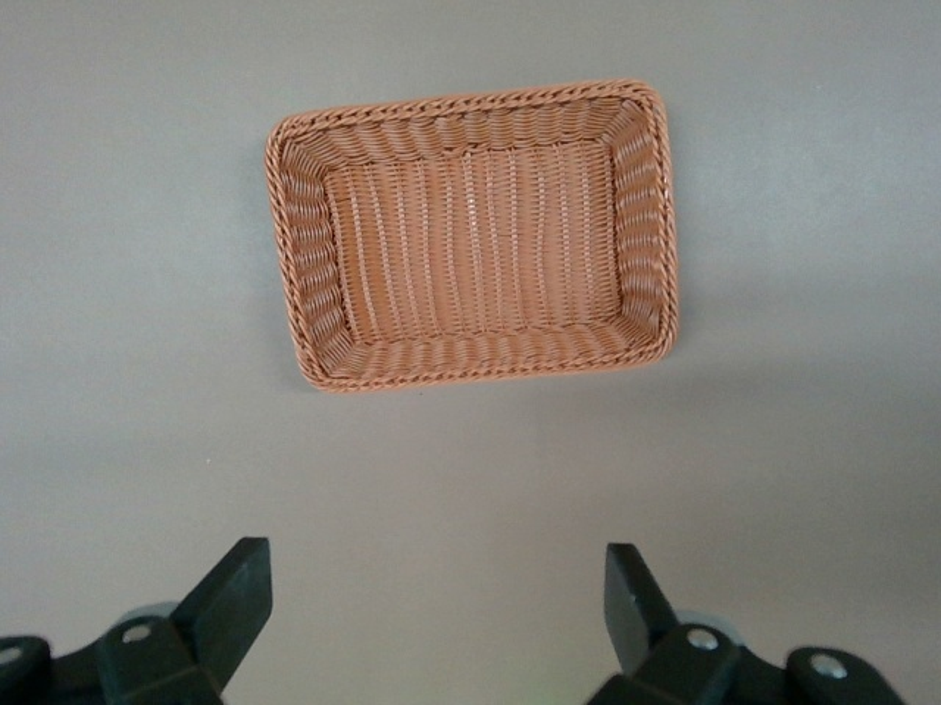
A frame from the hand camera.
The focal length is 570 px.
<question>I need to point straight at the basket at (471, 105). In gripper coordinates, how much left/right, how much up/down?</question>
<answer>right 0.6cm, then up 24.9cm</answer>
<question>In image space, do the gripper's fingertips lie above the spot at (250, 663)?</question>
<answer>yes</answer>
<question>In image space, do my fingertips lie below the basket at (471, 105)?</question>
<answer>yes</answer>
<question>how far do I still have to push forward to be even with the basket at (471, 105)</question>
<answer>33.9cm</answer>
